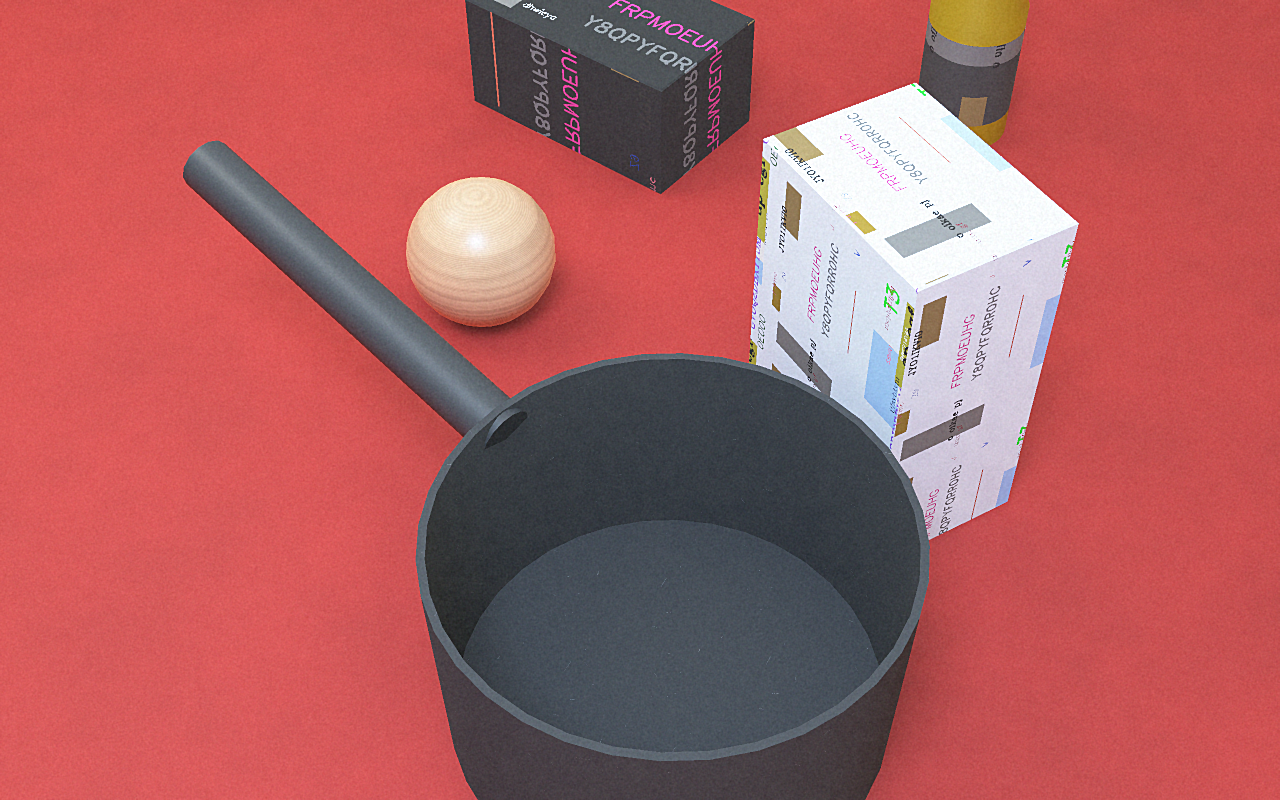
Question: Looking from the camera, how much further away is the spot at (398, 560) than the box at (911, 289) (inches)? Number only.
Answer: 4.4

Question: Could you check which is nearer to the camera, the spot at (915, 707) or the ball at (480, 251)?
Answer: spot at (915, 707)

Question: Based on this photo, what's the distance between the box at (911, 289) and the pot at (637, 556) (inches)? Number only.
Answer: 6.8

Question: Who's farther from the camera here, the spot at (112, 262) or the spot at (734, 468)?
Answer: spot at (112, 262)

Question: Please determine whether the spot at (990, 239) is closer to the camera than the pot at (637, 556). Return a boolean.
Answer: true

